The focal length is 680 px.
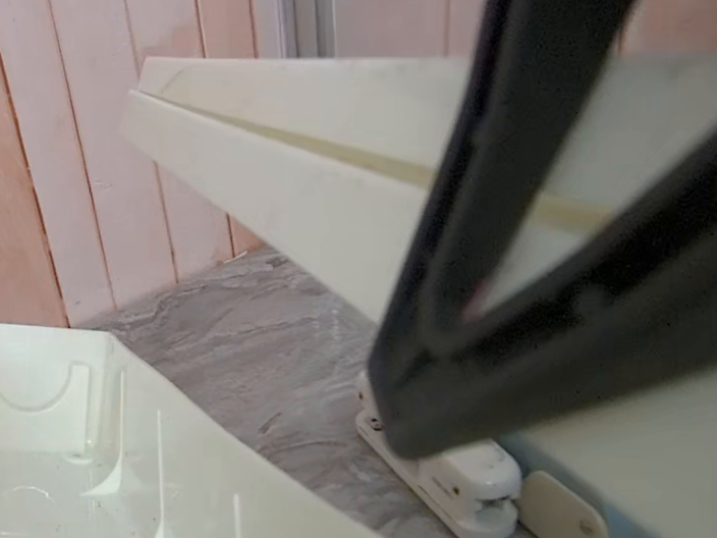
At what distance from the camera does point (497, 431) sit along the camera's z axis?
0.262ft

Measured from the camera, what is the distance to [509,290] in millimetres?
86

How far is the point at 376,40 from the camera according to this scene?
0.632 metres

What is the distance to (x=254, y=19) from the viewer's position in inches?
25.17

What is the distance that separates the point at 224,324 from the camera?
0.528m

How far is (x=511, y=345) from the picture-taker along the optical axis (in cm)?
7.8

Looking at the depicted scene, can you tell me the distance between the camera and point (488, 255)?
87 millimetres

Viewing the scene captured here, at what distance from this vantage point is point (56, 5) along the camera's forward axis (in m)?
0.514

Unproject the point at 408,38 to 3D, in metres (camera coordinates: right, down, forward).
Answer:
(0.029, -0.170, 0.611)

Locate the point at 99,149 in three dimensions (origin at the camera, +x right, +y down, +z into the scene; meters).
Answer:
(-0.219, -0.099, 0.564)

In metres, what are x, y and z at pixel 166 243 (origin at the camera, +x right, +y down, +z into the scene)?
(-0.177, -0.024, 0.628)

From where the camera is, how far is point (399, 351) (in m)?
0.091
